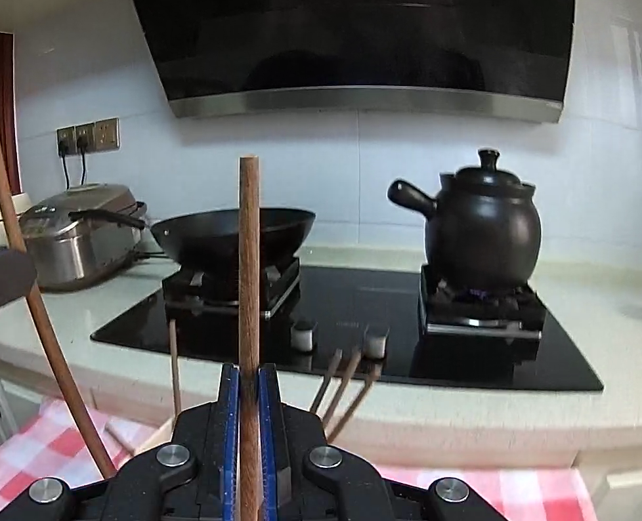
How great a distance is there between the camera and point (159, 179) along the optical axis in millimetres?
1049

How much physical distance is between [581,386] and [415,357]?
0.253 metres

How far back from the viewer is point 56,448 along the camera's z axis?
0.442 meters

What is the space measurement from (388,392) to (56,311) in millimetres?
649

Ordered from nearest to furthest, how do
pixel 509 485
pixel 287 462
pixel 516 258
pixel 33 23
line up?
pixel 287 462, pixel 509 485, pixel 516 258, pixel 33 23

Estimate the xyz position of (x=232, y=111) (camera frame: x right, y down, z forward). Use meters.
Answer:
(-0.195, -0.349, 0.886)

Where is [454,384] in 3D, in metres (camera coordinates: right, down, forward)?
(0.178, 0.157, 0.491)

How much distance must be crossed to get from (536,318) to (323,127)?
0.639m

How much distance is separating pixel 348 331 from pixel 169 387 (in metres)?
0.288

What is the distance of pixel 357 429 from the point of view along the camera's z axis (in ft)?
1.442

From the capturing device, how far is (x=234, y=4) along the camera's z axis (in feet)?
2.236

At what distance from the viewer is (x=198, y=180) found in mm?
1033

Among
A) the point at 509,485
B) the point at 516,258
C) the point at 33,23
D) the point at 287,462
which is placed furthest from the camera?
the point at 33,23

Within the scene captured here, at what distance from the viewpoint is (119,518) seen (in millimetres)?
53

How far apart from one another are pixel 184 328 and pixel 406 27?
68.9 cm

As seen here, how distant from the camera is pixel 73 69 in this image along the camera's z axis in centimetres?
99.3

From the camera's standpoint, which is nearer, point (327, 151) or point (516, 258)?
point (516, 258)

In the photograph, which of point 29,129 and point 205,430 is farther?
point 29,129

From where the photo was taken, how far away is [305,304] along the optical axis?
73.9cm

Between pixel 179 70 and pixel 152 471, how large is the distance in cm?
91.3

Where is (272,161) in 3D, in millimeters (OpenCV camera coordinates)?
(-117, -248, 986)

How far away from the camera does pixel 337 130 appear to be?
0.941 metres
